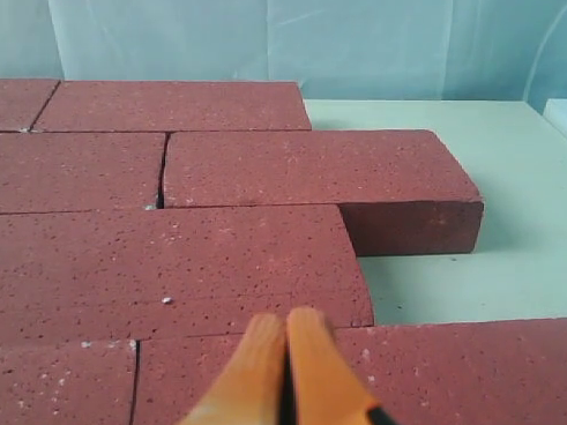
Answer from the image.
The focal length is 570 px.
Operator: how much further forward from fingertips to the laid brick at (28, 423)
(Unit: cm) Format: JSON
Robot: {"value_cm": 9.1}
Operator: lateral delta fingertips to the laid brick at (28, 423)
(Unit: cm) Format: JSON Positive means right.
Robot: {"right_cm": -10.8}
